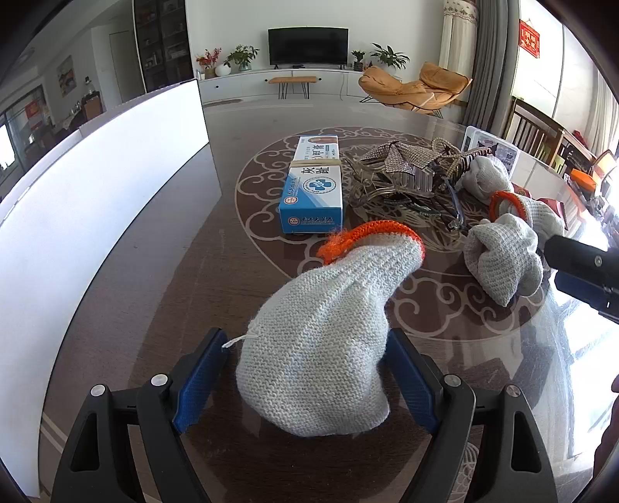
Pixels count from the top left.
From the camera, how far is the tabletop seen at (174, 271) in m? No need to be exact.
about 0.16 m

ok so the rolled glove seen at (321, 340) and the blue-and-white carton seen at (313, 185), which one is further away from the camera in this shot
the blue-and-white carton

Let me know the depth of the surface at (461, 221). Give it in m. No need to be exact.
about 0.16 m

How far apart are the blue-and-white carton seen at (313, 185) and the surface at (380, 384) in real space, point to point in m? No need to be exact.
about 0.14 m

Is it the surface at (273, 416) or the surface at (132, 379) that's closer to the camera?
the surface at (273, 416)

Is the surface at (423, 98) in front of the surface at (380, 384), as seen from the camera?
no

